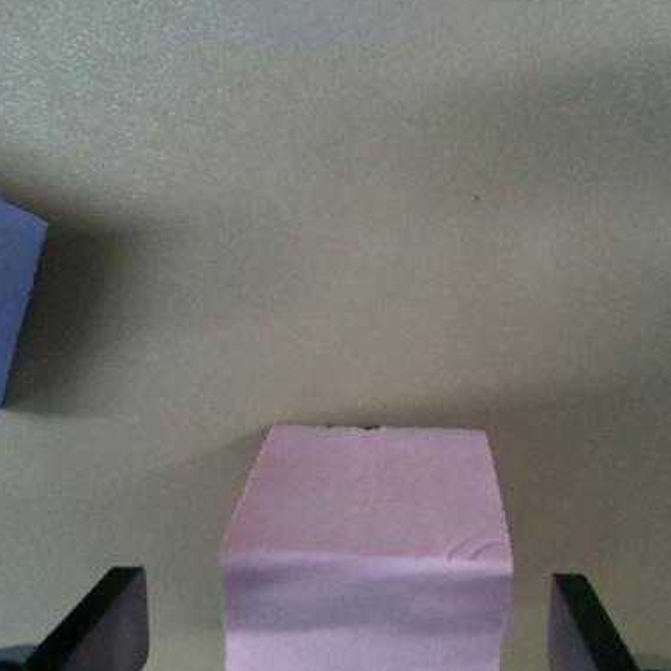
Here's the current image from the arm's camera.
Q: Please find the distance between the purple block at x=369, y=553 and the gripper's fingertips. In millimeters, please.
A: approximately 37 mm
